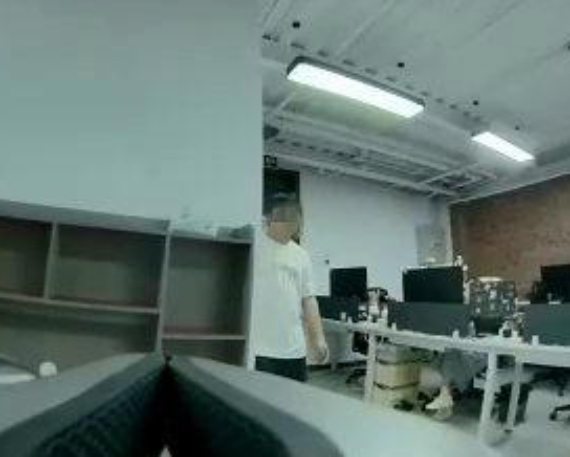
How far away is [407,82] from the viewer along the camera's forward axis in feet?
9.185

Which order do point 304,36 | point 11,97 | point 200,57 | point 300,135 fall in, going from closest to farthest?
point 11,97 < point 200,57 < point 304,36 < point 300,135

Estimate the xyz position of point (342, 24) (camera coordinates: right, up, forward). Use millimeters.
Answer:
(483, 1408, 2061)

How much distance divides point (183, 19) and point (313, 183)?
3.456 m

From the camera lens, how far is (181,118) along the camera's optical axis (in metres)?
0.998

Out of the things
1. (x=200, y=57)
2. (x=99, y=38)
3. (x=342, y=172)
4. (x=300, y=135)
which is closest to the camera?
(x=99, y=38)

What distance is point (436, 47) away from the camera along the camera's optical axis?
231.3 cm

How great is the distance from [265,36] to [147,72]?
1.482 m

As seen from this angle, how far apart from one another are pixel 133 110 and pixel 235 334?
793 mm

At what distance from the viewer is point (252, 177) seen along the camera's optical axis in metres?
1.108

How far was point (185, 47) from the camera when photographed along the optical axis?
1.045 m

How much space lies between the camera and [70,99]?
0.805 m

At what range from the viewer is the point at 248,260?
0.955 meters

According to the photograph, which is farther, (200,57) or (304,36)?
(304,36)

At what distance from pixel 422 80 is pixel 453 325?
203.5cm

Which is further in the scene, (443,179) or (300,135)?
(443,179)

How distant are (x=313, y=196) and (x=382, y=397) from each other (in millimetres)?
2544

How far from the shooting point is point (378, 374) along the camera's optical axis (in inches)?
117.63

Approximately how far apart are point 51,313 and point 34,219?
0.290 m

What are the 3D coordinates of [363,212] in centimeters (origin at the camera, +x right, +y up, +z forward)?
(112.9, 21.7, 471.3)

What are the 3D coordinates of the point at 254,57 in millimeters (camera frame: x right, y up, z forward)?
(-92, 694, 1199)

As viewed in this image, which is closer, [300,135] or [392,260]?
[300,135]

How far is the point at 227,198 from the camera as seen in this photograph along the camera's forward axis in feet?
3.436
